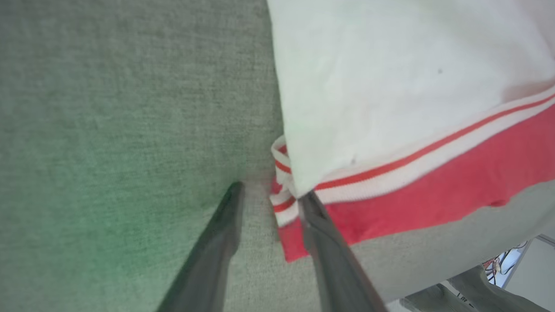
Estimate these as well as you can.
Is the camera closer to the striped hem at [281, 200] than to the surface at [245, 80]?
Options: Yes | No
No
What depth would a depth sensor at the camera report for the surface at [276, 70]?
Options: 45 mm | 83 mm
83 mm
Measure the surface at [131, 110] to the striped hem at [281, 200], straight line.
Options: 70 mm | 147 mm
70 mm
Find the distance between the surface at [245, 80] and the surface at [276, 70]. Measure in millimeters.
12 mm.
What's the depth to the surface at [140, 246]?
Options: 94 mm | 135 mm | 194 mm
94 mm
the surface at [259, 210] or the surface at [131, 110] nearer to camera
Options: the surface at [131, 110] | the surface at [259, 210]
the surface at [131, 110]
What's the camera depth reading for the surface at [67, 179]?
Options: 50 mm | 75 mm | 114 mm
75 mm
